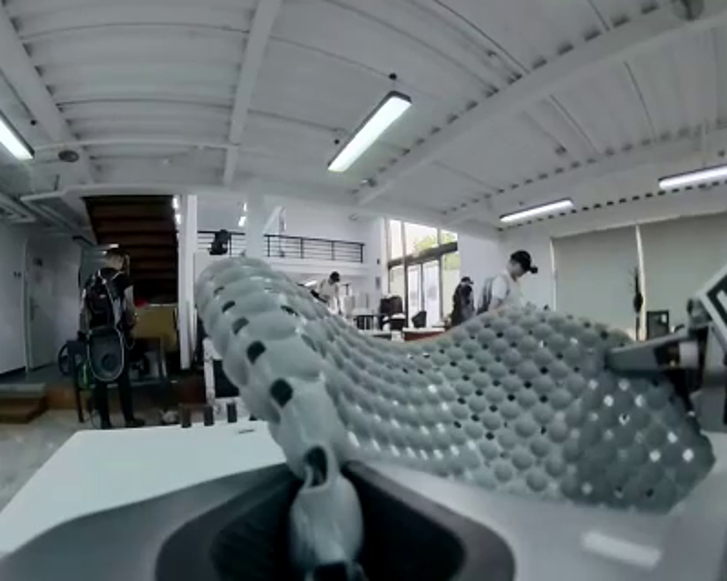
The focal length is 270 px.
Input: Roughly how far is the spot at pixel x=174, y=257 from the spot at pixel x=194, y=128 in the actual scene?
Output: Somewhere around 2.19 m.
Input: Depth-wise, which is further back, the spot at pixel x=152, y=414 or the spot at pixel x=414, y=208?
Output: It's the spot at pixel x=414, y=208.
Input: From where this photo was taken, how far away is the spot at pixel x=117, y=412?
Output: It's about 1.83 m away.
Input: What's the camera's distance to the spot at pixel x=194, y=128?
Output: The spot at pixel x=194, y=128 sits about 2.12 m away.
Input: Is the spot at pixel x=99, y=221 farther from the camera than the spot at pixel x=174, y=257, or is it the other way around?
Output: The spot at pixel x=174, y=257 is deeper.
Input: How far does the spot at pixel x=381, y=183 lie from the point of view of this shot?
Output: Its depth is about 3.40 m.
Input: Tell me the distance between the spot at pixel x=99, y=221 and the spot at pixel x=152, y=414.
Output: 2.74 m or so.
